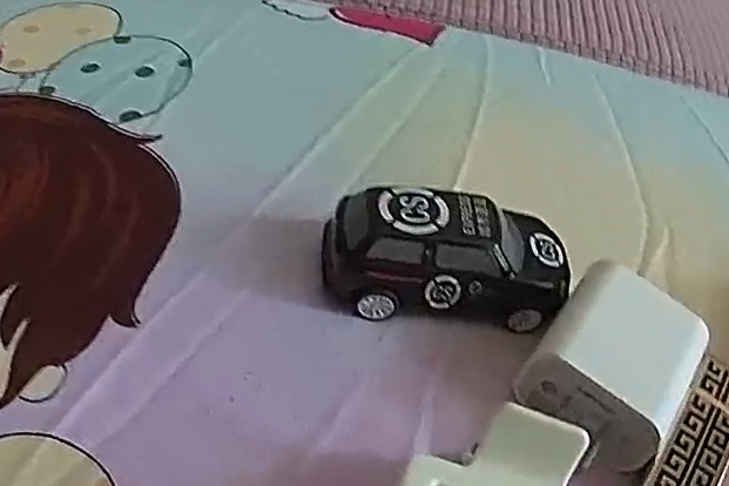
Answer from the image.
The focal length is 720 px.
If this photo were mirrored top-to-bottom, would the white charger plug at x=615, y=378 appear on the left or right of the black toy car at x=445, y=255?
Right.

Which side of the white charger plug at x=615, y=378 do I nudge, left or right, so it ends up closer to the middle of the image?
Right.

